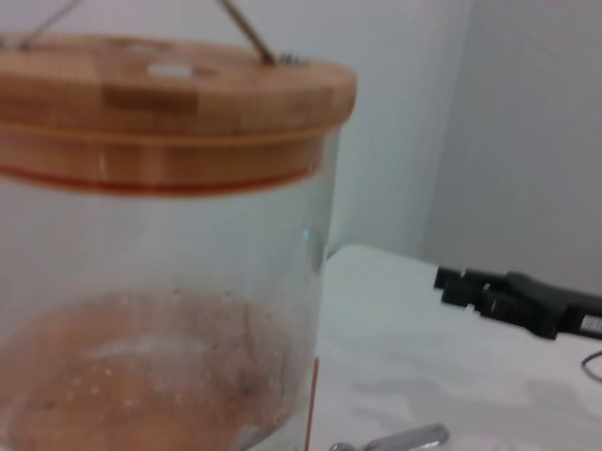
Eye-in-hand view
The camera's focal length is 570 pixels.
Looking at this photo, what's the depth of the surface at 529,249?
Options: 65.2 cm | 38.3 cm | 111.2 cm | 189.6 cm
111.2 cm
which of the surface at 479,163 and the surface at 324,424 does the camera see from farther away
Options: the surface at 324,424 | the surface at 479,163
the surface at 479,163
Work out how far the surface at 97,137 is from the camera's viewpoint.
Options: 30.8 cm | 132.2 cm | 14.9 cm | 63.8 cm
14.9 cm
At what distance from the camera does the surface at 381,247 appear?
Options: 21.9 cm | 45.9 cm | 96.3 cm
96.3 cm
The surface at 483,295 or the surface at 534,105: which one is nearer the camera?
Options: the surface at 483,295 | the surface at 534,105
the surface at 483,295
What's the straight distance from the surface at 479,163 over to the surface at 381,247?
Options: 11.8 cm | 18.7 cm | 29.8 cm | 47.5 cm
29.8 cm
